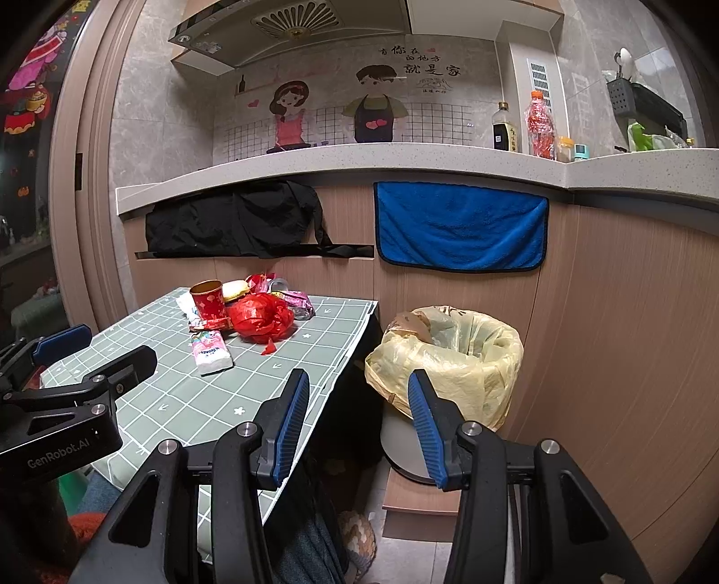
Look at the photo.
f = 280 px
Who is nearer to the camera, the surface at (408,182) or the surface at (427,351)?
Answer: That would be the surface at (427,351).
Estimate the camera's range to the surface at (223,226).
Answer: About 616 millimetres from the camera.
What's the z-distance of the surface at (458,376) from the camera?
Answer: About 354 millimetres from the camera.
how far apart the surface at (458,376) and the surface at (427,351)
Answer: Roughly 60 millimetres.
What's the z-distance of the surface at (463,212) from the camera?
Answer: Its depth is about 492 millimetres.
